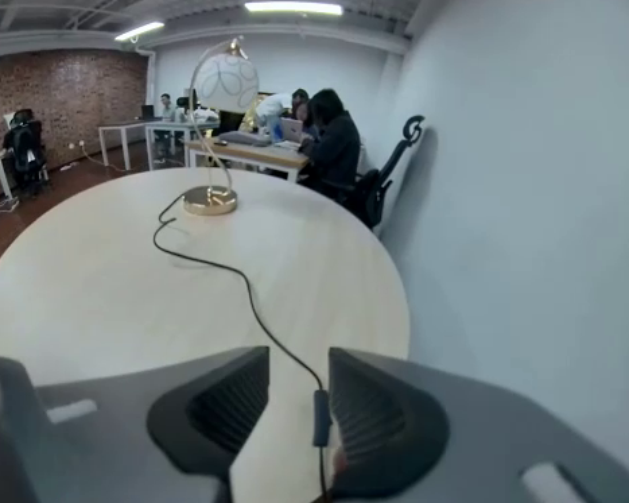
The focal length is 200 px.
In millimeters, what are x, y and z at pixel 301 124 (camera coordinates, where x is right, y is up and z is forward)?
(-100, 1066, 1539)

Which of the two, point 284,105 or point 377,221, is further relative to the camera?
point 284,105

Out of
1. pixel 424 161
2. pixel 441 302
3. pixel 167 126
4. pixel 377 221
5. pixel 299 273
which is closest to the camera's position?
pixel 299 273

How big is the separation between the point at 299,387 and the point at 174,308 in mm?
202

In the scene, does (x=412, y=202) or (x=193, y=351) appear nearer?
(x=193, y=351)

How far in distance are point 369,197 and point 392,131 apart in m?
1.515

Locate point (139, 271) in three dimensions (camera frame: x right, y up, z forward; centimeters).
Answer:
(-29.4, -3.5, 27.1)

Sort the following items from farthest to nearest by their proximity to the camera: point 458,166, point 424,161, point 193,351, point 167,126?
point 167,126, point 424,161, point 458,166, point 193,351

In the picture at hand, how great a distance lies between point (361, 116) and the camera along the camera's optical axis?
10.319 ft

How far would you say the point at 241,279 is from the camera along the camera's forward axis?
0.321m

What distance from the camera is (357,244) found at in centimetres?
49.6

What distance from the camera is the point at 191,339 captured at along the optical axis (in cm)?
22.0

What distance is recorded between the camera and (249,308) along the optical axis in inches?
11.08

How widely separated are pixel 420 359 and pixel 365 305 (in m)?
0.564

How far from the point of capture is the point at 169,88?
314.2 centimetres

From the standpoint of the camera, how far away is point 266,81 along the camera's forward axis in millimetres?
3031

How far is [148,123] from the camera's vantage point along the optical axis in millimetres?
2026

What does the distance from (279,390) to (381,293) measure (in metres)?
0.252

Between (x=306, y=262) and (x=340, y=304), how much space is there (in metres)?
0.112

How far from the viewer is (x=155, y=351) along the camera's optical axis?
0.191 metres

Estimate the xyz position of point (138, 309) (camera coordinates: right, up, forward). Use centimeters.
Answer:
(-24.9, -8.4, 22.2)

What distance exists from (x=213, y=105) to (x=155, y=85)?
5728 millimetres
